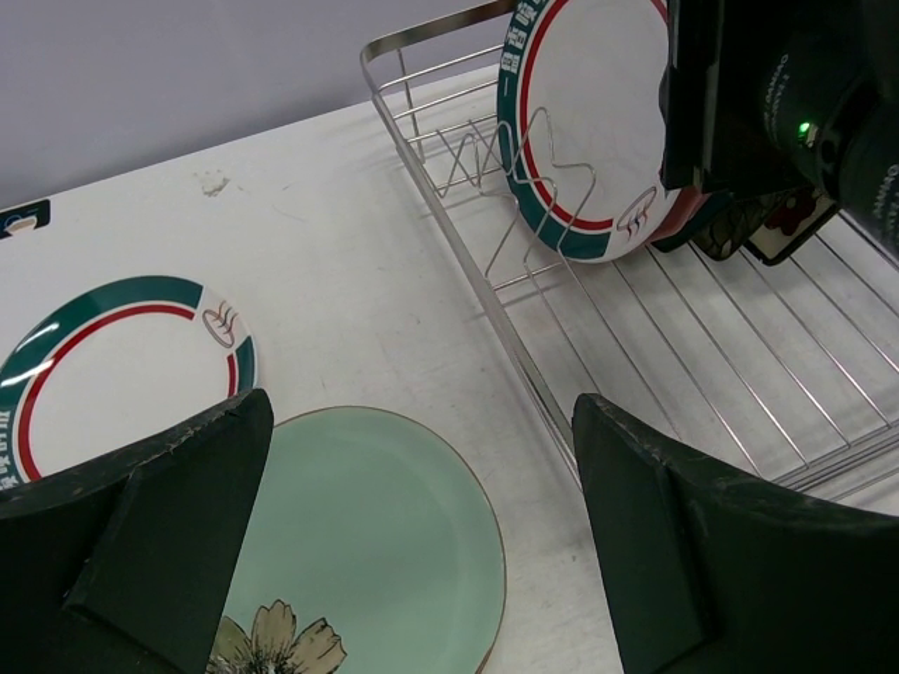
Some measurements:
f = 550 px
Suppose the image is cut down the middle and the two halves trade places. Would the part of the rack at (763,365) then sit in the left-hand half?
Yes

Where should a robot be, right or left of the rack at (763,365), to pull it away from the side edge of the picture it's nearest?
Left

